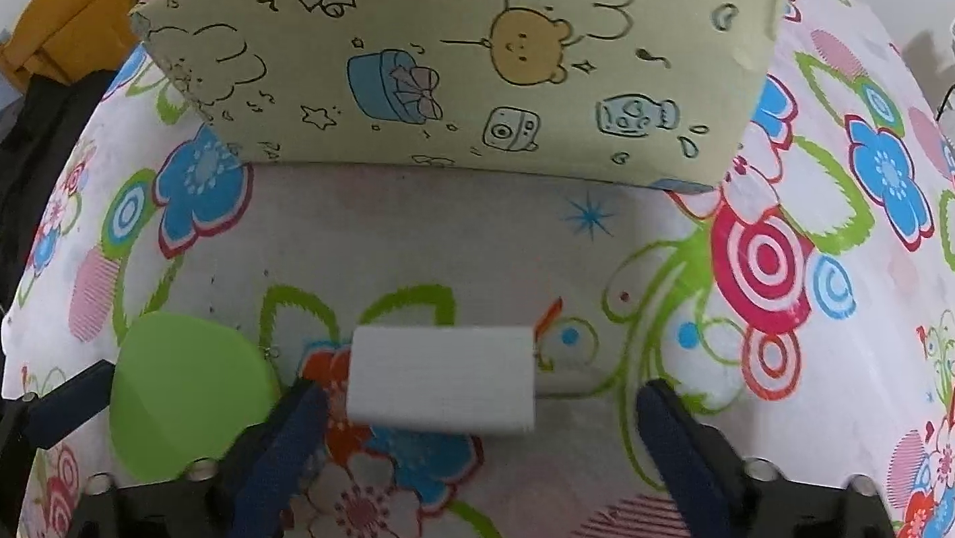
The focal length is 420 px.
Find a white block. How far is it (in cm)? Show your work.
Pixel: (451, 381)
Opposite edges: (440, 431), (441, 328)
Size in the image = √((441 - 440)² + (431 - 328)²) = 103 px
Physical size ≈ 2.5 cm
Distance = focal length × physical size / size in the image = 420 × 2.5 / 103 = 10.2 cm
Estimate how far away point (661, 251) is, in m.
0.139
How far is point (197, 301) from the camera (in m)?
0.149
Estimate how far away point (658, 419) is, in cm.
9.4
